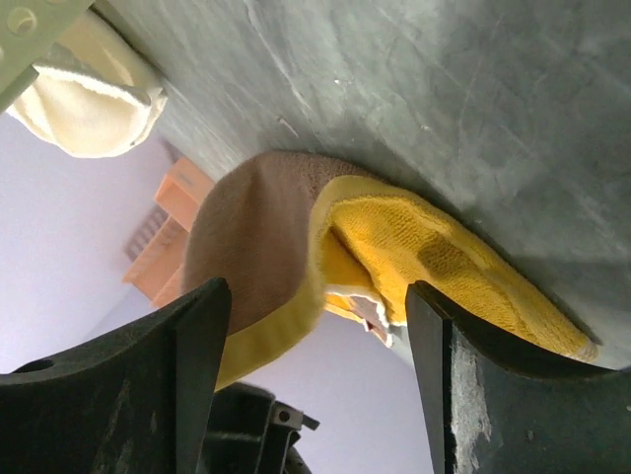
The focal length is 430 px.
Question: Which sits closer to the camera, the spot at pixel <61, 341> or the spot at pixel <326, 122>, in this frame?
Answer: I'd say the spot at pixel <326, 122>.

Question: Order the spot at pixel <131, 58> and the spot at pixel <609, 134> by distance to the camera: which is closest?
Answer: The spot at pixel <609, 134>, I think.

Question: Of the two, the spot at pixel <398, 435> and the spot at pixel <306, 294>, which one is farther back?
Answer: The spot at pixel <398, 435> sits farther back.

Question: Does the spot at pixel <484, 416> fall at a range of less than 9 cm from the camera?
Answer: yes

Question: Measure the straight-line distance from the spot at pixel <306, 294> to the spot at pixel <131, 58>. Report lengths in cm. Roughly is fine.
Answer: My estimate is 18 cm.

